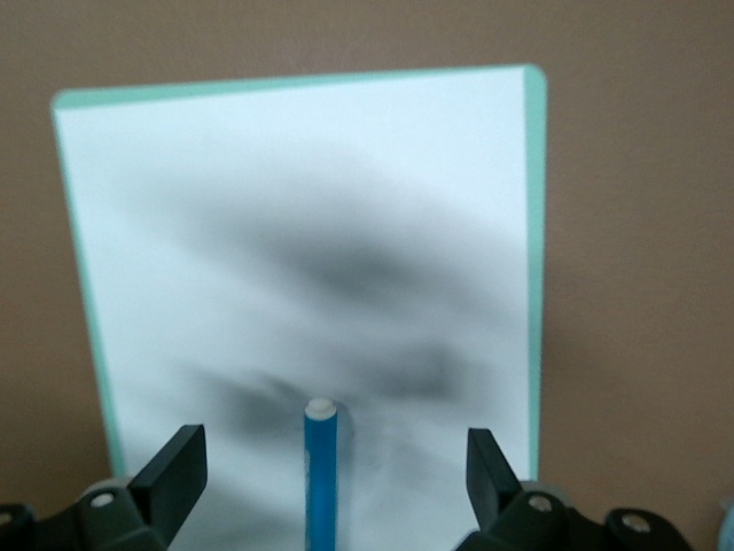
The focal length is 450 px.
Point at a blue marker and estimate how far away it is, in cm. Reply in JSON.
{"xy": [321, 475], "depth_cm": 21.7}
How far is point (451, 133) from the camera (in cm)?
19.9
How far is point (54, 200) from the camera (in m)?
0.208
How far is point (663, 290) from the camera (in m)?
0.211
